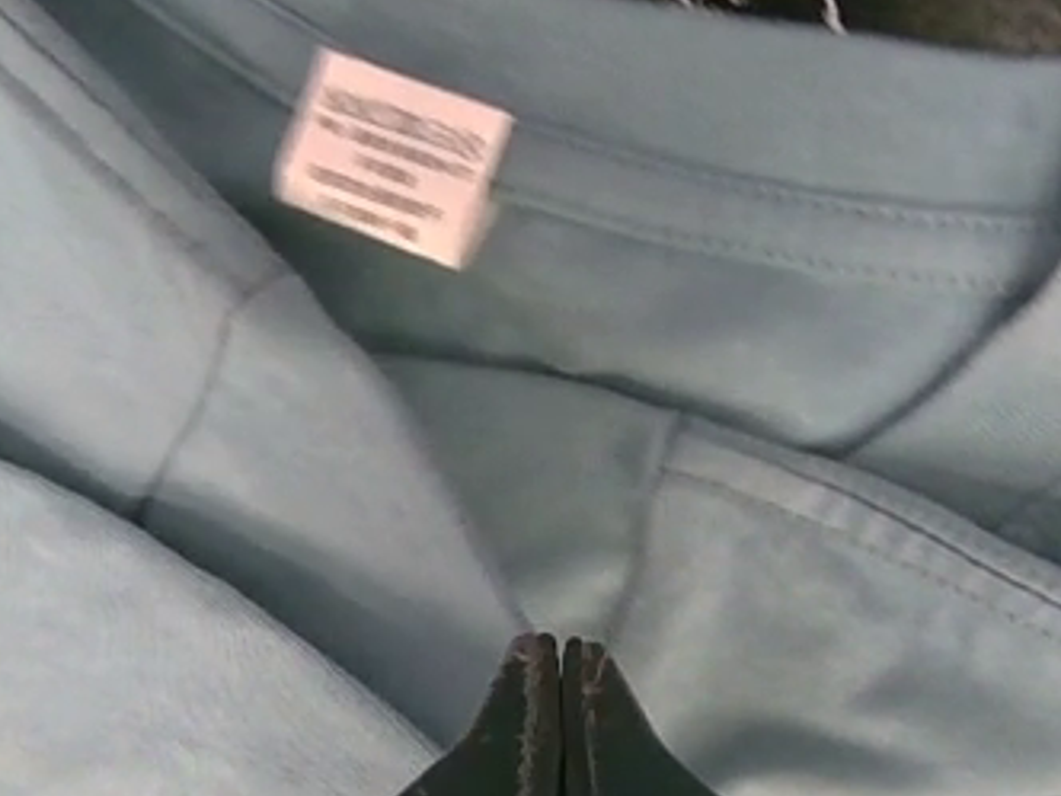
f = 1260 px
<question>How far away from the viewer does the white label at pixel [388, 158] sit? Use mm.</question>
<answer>Around 155 millimetres</answer>
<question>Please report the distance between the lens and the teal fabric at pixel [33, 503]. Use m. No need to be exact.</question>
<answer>Around 0.19 metres</answer>
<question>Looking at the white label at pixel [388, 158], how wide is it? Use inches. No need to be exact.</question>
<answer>Around 1 inch</answer>
